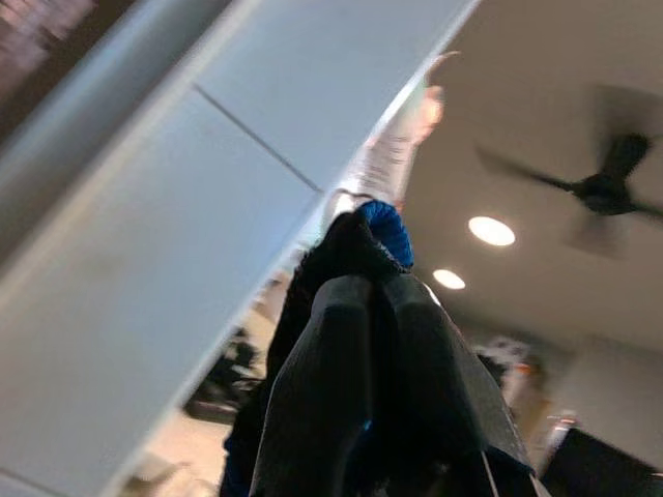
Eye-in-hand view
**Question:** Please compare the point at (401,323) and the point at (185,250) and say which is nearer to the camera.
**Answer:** the point at (401,323)

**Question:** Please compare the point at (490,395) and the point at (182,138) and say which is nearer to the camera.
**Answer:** the point at (490,395)

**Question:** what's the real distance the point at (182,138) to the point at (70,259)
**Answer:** approximately 10.8 centimetres

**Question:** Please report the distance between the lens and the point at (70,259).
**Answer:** approximately 27.1 centimetres

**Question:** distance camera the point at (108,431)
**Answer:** approximately 29.2 centimetres

